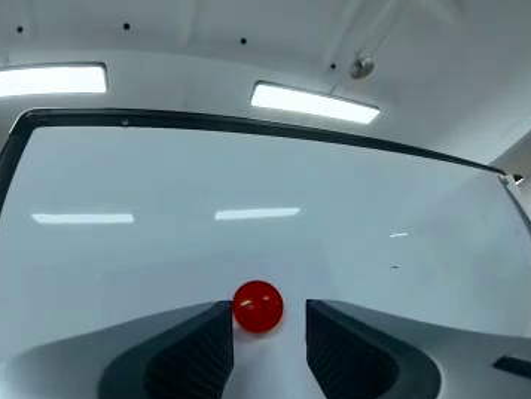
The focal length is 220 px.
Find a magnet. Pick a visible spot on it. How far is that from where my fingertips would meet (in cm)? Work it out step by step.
Where the fingertips would meet: pixel (296, 292), depth: about 11.0 cm
Magnet: pixel (256, 308), depth: about 11.7 cm
Ahead = object depth - fingertip depth = 11.7 - 11.0 = 0.7 cm
Right of the fingertips: about -2.2 cm
Down from the fingertips: about 1.4 cm
Distance = sqrt(ahead^2 + right^2 + down^2) = sqrt(0.7^2 + (-2.2)^2 + 1.4^2) = 2.7 cm
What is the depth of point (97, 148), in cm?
14.1
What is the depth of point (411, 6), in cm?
186.8
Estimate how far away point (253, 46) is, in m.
2.060
